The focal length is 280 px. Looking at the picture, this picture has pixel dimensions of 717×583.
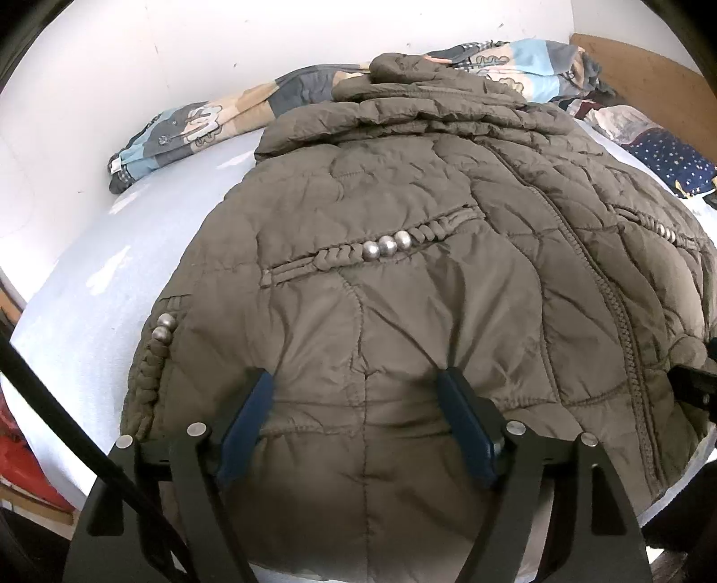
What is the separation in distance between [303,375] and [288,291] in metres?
0.046

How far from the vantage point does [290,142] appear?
258mm

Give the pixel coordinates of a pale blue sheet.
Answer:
(112, 251)

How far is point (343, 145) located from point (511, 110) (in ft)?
0.686

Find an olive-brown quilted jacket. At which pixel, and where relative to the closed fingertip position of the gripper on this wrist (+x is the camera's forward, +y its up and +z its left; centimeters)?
[403, 269], offset (0.1, 4.9, -2.3)

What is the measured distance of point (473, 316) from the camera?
0.107 m

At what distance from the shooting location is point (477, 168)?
0.187 metres

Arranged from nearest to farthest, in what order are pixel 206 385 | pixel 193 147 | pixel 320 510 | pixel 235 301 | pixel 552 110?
1. pixel 320 510
2. pixel 206 385
3. pixel 235 301
4. pixel 552 110
5. pixel 193 147

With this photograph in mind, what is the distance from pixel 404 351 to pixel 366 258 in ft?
0.182

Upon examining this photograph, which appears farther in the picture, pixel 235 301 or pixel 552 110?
pixel 552 110

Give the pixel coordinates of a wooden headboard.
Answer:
(650, 76)

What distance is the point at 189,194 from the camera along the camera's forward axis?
0.367 metres

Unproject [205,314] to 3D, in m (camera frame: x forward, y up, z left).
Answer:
(0.130, -0.007, 0.079)

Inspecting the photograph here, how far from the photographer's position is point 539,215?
14.0 centimetres

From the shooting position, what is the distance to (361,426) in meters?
0.091

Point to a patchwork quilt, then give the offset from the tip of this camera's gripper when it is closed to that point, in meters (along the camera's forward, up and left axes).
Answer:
(202, 121), offset (0.464, 0.558, 0.452)

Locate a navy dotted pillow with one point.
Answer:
[672,157]

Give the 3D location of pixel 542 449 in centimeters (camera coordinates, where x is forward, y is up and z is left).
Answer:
(5.5, -4.1, -5.0)

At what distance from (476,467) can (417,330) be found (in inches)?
2.34

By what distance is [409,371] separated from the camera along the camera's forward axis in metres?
0.101

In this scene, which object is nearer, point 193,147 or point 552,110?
point 552,110

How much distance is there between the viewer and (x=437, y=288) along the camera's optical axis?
12.0cm
